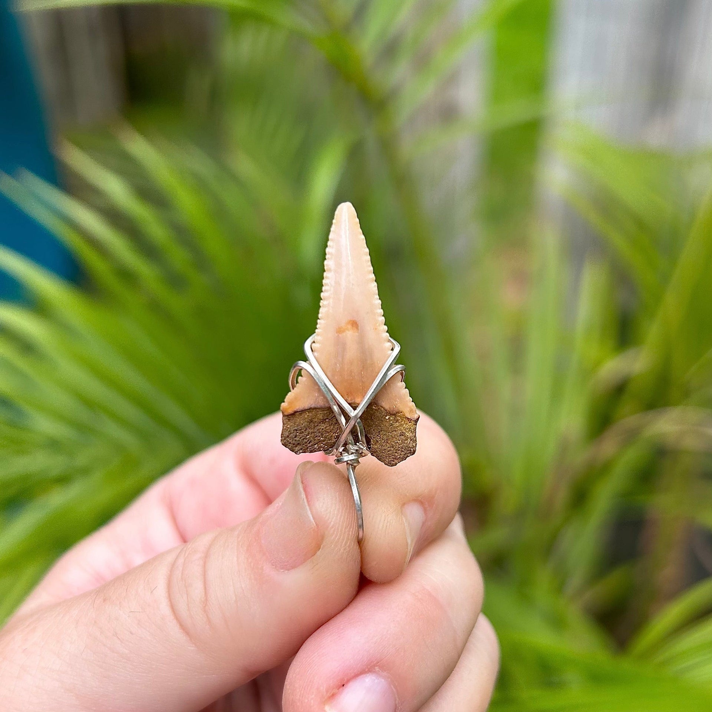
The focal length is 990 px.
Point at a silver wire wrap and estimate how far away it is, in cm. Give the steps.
Position in the image: (345, 411)
Edges: (315, 334), (362, 539)
Apparent span = √((362 − 315)² + (539 − 334)²) = 210 px
Physical span ≈ 3.3 cm
Depth = focal length × physical span ÷ apparent span = 990 × 3.3 ÷ 210 = 15.6 cm
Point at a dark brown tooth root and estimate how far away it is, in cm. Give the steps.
Position in the image: (328, 430)
Edges: (282, 427), (414, 437)
Apparent span = √((414 − 282)² + (437 − 427)²) = 132 px
Physical span ≈ 2.1 cm
Depth = focal length × physical span ÷ apparent span = 990 × 2.1 ÷ 132 = 15.8 cm
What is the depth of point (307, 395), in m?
0.16
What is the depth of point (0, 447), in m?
0.23
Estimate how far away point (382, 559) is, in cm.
16.4
